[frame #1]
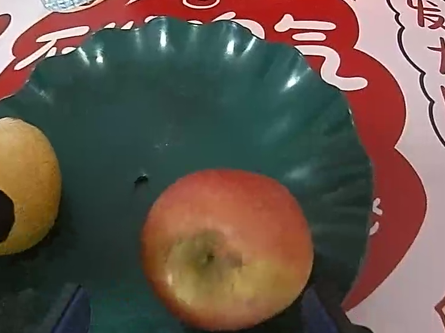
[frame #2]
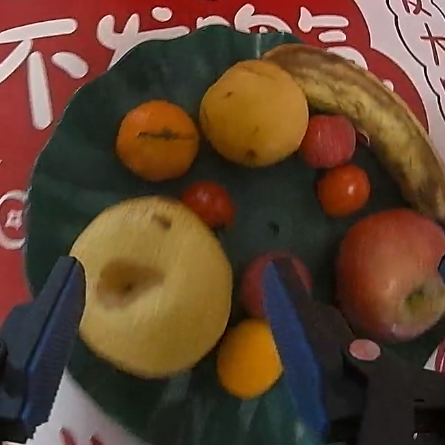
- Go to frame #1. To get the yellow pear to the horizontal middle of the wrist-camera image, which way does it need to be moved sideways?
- Right
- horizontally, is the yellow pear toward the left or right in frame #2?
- Left
